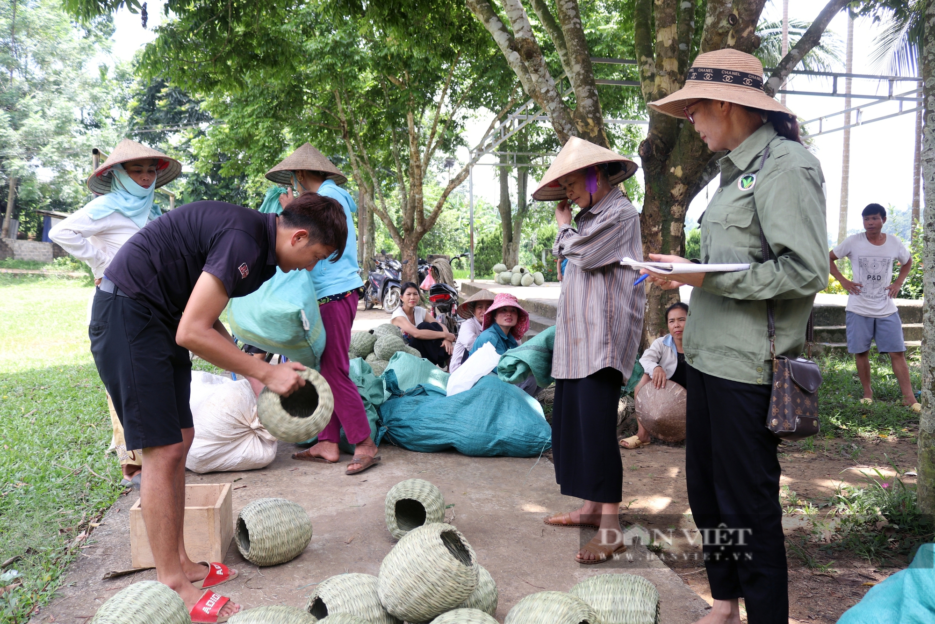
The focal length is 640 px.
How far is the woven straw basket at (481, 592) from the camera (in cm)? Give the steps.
Opposite edges: (481, 566), (461, 608)
True size ≈ 16.5 cm
Apparent size = sqrt((481 - 461)^2 + (608 - 566)^2) = 47 px
Distance from the camera = focal length * true size / apparent size = 640 * 16.5 / 47 = 224.7 cm
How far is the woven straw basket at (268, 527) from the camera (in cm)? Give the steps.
Opposite edges: (235, 531), (312, 531)
True size ≈ 32.9 cm
Apparent size = 312 - 235 = 77 px
Distance from the camera = focal length * true size / apparent size = 640 * 32.9 / 77 = 273.5 cm
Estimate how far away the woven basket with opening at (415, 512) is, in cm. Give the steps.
Opposite edges: (399, 482), (399, 538)
True size ≈ 26.3 cm
Apparent size = 538 - 482 = 56 px
Distance from the camera = focal length * true size / apparent size = 640 * 26.3 / 56 = 300.6 cm
